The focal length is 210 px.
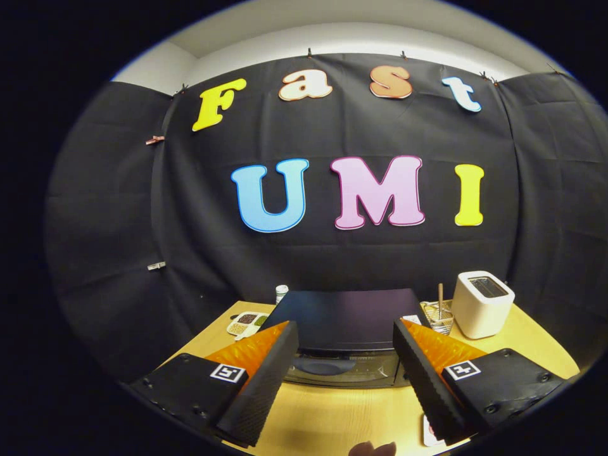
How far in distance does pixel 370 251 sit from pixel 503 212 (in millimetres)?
698

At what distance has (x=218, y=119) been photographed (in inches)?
32.45

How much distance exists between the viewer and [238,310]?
0.758 m

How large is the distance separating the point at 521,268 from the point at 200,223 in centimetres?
156.9

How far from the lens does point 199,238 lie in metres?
0.862

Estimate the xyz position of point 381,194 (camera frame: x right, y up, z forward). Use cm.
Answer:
(28.3, 14.8, 72.2)

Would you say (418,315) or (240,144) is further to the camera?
(240,144)

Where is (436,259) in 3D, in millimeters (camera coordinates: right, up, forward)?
(526, -144, 705)

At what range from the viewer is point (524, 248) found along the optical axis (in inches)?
22.54

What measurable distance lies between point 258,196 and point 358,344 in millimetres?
703

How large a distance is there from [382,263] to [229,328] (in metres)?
0.629

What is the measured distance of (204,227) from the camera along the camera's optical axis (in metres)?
0.844

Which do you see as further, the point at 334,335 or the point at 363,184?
the point at 363,184

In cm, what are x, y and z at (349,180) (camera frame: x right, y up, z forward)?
(16.2, 20.5, 73.8)

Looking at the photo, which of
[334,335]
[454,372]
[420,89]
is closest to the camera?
[454,372]

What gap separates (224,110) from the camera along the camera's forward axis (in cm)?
80.7

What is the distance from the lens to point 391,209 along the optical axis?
2.385 feet

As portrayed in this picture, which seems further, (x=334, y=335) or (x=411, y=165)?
(x=411, y=165)

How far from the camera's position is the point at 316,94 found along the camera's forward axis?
0.731 m

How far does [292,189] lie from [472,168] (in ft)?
2.532

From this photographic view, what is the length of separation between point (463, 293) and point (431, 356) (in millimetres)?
525

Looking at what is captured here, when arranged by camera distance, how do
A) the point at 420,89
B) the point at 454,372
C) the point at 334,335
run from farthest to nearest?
1. the point at 420,89
2. the point at 334,335
3. the point at 454,372

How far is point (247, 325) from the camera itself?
2.002 ft
